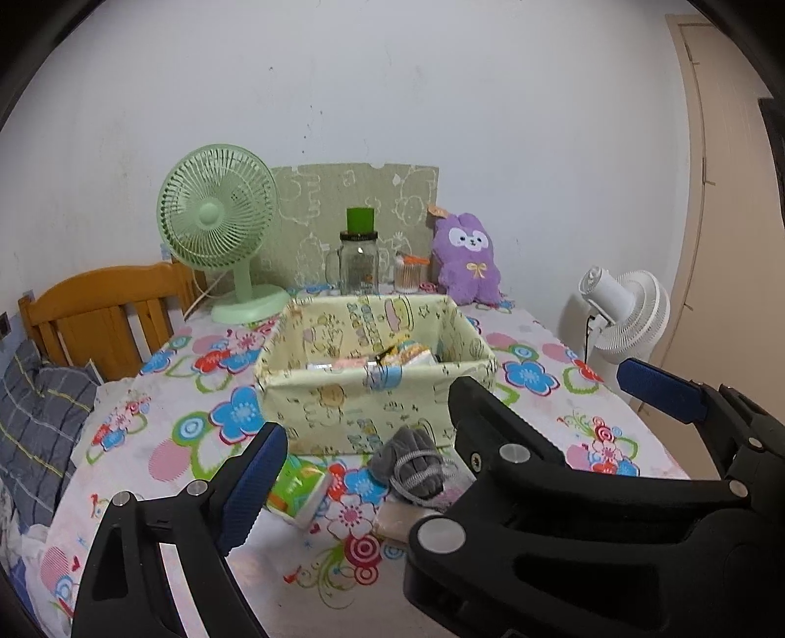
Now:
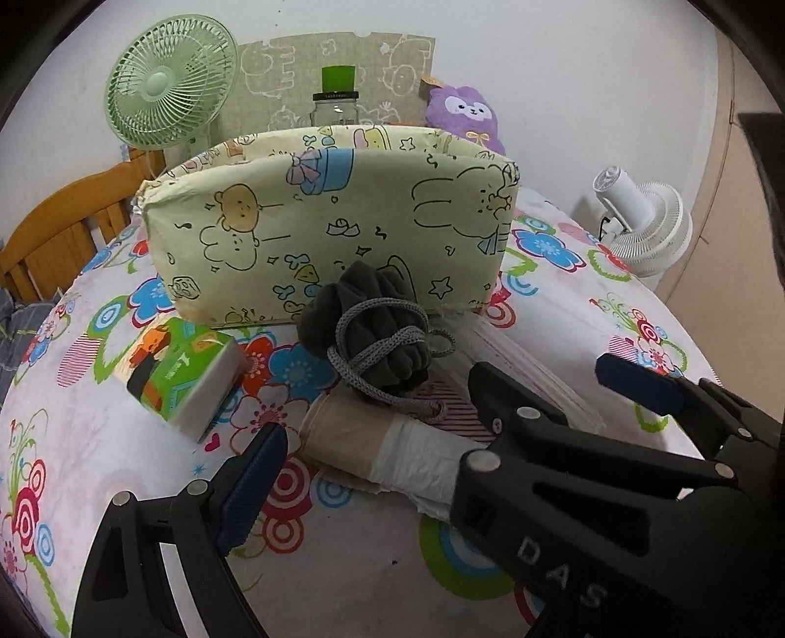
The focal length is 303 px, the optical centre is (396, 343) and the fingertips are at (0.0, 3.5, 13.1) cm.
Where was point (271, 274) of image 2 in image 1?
[347, 429]
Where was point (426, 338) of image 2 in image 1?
[443, 469]
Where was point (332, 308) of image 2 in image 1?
[392, 456]
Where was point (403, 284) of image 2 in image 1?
[428, 438]
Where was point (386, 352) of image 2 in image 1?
[422, 479]
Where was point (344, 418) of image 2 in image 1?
[399, 513]
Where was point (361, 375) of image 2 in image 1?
[408, 491]
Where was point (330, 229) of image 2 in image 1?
[386, 407]
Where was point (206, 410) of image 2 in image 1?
[312, 511]
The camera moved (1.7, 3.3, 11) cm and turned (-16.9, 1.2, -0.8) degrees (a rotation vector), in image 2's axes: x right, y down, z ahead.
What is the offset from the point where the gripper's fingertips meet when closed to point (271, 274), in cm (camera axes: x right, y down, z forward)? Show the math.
Match in image 1: (347, 429)
Lens distortion: too large to triangulate
Depth ≈ 14.1 cm
Right of the camera ≈ -6.3 cm
Down from the camera ≈ -3.5 cm
Offset = (right, down, depth) - fingertips = (-6.3, -3.5, 14.1) - (0.0, 3.5, 13.1) = (-6.3, -7.0, 1.0) cm
Is that point where the fingertips would close? no
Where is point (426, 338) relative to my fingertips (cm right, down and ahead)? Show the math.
Match in image 1: (443, 469)
Lens distortion: too large to triangulate
Depth ≈ 13.1 cm
Right of the camera = (x - centre x) * depth / focal length = (426 - 396) * 13.1 / 303 = 1.3 cm
Down from the camera = (y - centre y) * depth / focal length = (338 - 343) * 13.1 / 303 = -0.2 cm
Offset = (right, down, depth) - fingertips = (1.3, -0.2, 13.1) - (0.0, 3.5, 13.1) = (1.3, -3.7, 0.0) cm
Is that point where the fingertips would close? no
